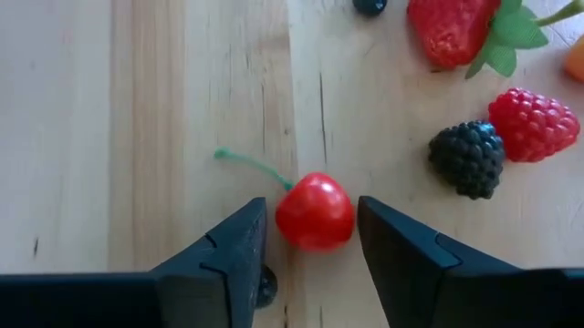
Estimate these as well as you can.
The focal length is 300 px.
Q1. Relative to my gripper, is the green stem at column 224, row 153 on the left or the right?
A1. Left

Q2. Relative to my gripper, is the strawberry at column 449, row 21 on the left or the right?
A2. Right

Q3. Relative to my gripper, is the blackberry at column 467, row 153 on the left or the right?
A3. Right

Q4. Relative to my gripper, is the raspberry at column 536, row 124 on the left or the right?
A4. Right

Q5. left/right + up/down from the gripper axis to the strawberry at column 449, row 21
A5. Right: 44 mm, up: 66 mm

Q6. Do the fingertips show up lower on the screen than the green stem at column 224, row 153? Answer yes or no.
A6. Yes

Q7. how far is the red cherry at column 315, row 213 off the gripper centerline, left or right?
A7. Left: 2 mm

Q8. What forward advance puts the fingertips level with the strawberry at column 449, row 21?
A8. Roughly 17 mm

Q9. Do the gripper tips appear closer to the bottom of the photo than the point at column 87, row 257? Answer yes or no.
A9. No

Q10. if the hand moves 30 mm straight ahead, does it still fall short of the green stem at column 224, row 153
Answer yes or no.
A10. No

